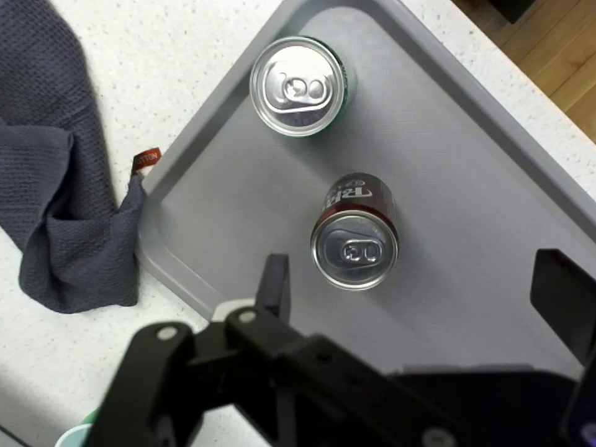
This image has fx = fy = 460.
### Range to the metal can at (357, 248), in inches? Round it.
11 inches

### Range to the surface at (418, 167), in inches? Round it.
14 inches

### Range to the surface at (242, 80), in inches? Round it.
14 inches

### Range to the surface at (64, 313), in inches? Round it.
17 inches

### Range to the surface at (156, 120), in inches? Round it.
15 inches

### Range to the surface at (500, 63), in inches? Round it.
13 inches

